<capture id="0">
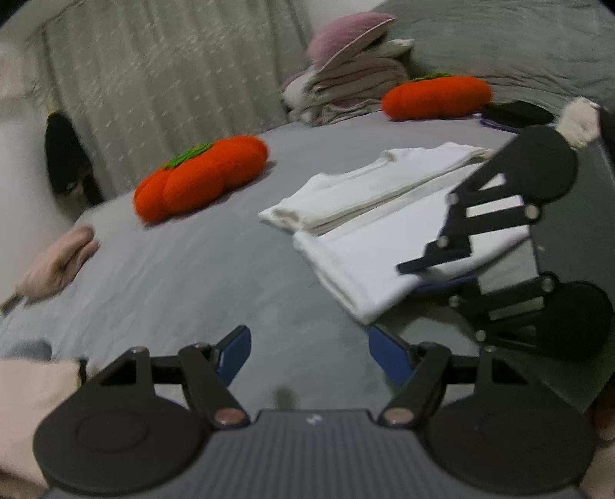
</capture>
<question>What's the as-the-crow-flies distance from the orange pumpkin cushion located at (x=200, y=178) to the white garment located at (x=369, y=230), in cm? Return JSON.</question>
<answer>{"answer_cm": 41.8}</answer>
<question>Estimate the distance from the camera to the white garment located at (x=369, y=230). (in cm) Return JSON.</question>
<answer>{"answer_cm": 29.9}</answer>
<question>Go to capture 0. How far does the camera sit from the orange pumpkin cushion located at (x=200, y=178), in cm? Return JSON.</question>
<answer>{"answer_cm": 55.3}</answer>
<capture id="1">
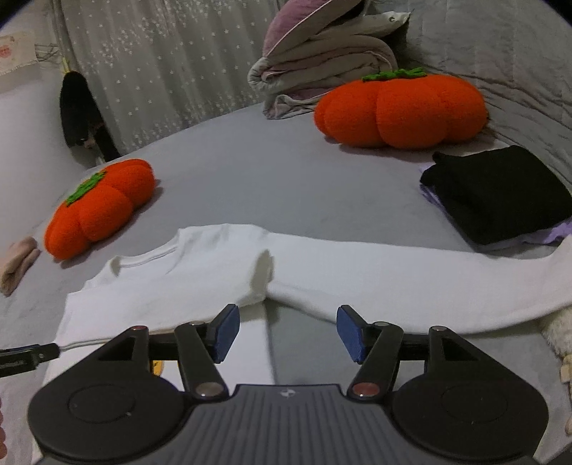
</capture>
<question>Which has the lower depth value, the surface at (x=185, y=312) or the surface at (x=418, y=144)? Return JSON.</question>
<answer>{"answer": "surface at (x=185, y=312)"}</answer>
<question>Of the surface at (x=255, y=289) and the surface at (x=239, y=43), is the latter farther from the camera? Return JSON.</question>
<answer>{"answer": true}</answer>
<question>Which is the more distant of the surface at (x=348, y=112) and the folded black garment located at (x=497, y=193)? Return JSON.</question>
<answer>{"answer": "surface at (x=348, y=112)"}</answer>
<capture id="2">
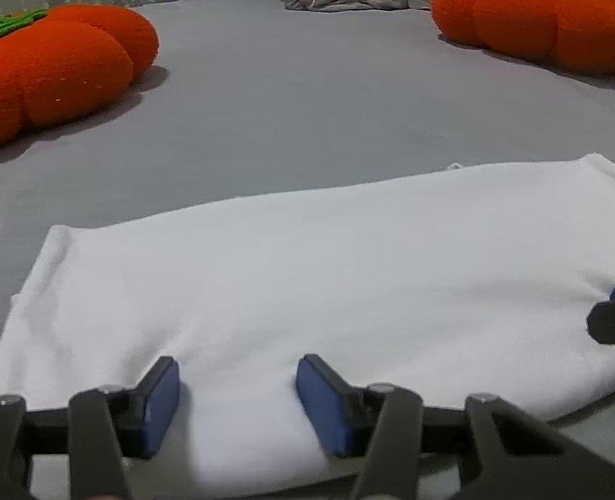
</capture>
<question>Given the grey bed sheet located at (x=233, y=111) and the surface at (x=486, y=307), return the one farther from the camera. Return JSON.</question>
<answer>{"answer": "grey bed sheet located at (x=233, y=111)"}</answer>
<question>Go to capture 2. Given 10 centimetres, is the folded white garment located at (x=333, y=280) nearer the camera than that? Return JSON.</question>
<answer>{"answer": false}</answer>
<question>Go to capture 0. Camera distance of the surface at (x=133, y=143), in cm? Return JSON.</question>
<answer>{"answer_cm": 203.1}</answer>
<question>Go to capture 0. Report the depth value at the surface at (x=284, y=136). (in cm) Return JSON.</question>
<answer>{"answer_cm": 111.6}</answer>
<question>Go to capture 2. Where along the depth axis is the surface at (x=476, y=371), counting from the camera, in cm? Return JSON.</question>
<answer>{"answer_cm": 15.8}</answer>
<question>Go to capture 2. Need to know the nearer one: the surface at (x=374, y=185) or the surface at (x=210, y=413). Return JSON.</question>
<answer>{"answer": "surface at (x=210, y=413)"}</answer>
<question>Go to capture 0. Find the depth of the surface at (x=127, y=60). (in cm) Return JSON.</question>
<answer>{"answer_cm": 162.8}</answer>
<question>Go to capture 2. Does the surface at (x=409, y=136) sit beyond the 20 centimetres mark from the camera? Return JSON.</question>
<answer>{"answer": true}</answer>
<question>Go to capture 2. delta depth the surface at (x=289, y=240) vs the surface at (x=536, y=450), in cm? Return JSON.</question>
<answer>{"answer_cm": 14.0}</answer>
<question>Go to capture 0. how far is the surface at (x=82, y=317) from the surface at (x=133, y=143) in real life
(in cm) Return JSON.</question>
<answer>{"answer_cm": 241.2}</answer>
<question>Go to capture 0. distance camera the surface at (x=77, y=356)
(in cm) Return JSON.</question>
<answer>{"answer_cm": 26.2}</answer>
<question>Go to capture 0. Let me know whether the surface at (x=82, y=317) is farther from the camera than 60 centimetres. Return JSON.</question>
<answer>{"answer": false}</answer>
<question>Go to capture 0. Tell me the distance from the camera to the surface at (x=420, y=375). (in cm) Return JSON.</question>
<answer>{"answer_cm": 7.8}</answer>
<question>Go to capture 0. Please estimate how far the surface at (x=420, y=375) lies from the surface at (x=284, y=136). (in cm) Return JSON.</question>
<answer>{"answer_cm": 119.7}</answer>
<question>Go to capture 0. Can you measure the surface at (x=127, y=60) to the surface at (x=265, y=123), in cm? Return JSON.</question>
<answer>{"answer_cm": 151.2}</answer>
